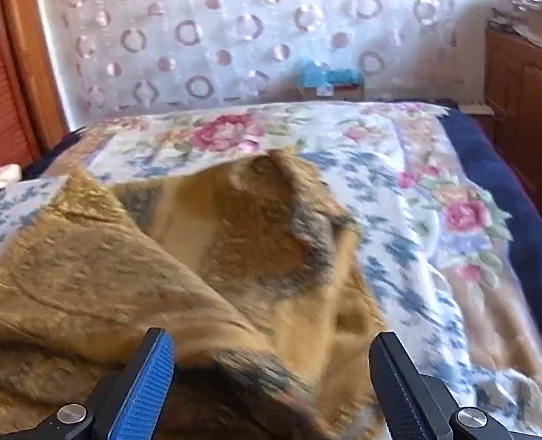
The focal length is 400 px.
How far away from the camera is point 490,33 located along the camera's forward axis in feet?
5.665

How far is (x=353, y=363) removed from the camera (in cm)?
21.1

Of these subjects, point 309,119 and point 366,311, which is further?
point 309,119

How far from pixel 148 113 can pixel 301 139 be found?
1.387 metres

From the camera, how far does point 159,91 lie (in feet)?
7.138

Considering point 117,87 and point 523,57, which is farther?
point 117,87

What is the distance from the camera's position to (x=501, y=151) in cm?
181.9

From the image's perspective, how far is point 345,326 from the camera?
9.39 inches

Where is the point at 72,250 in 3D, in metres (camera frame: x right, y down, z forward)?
(-0.153, 0.023, 0.283)

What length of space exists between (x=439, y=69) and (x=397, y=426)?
221.0 cm

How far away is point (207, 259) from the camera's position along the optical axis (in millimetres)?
299

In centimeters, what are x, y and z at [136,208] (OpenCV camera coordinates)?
(-13.4, -1.2, 38.4)

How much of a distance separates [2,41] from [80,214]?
1270 millimetres

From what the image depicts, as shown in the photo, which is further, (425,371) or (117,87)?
(117,87)

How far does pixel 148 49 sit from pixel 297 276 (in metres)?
2.158

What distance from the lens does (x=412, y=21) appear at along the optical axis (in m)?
1.800

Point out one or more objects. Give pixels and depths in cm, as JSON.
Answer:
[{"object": "crumpled mustard-gold woven garment", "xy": [164, 270], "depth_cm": 23.9}]

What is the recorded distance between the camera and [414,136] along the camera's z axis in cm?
115.6
